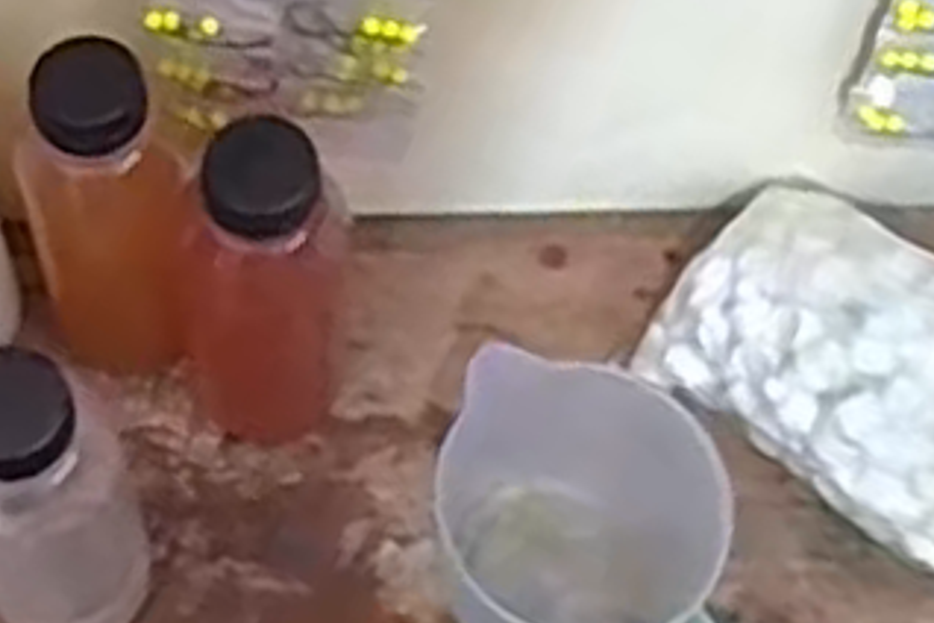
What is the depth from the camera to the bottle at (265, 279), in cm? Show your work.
Opposite edges: (272, 115), (259, 444)
True size across the line of sight ≈ 12.5 cm
Size in pixels = sqrt((272 - 259)^2 + (444 - 115)^2) = 329 px
Focal length ≈ 1740 px
Distance = focal length * true size / size in pixels = 1740 * 12.5 / 329 = 66.1 cm
